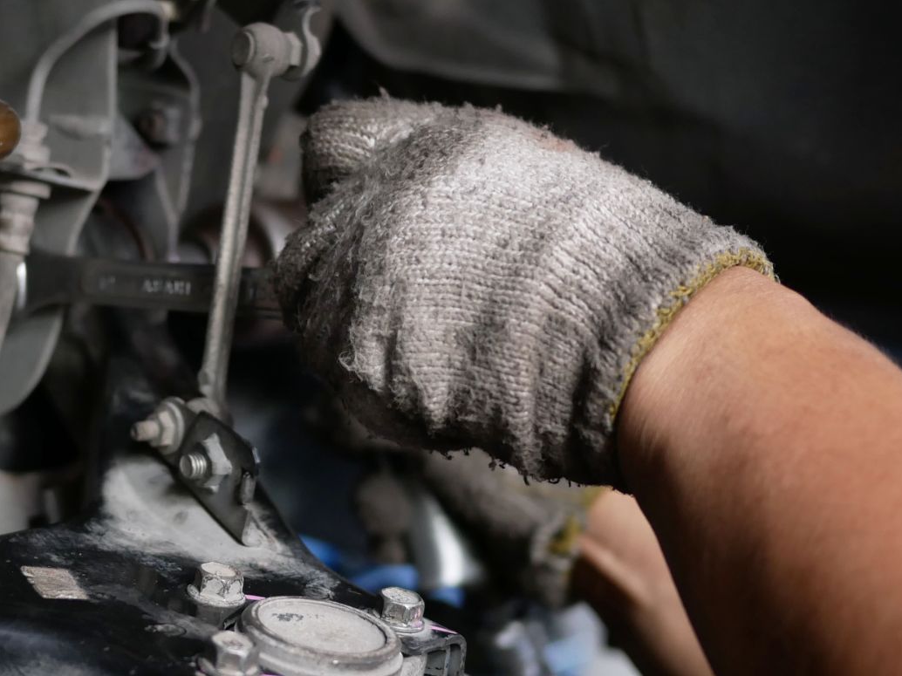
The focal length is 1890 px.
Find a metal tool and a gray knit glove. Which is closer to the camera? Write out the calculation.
Metal tool: at (140, 286), depth ≈ 76.8 cm
Gray knit glove: at (487, 279), depth ≈ 59.6 cm
Compare the depths: 59.6 < 76.8
Closer to the camera: gray knit glove
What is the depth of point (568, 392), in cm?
58.1
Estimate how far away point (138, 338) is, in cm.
80.9
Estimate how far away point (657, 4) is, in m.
1.044
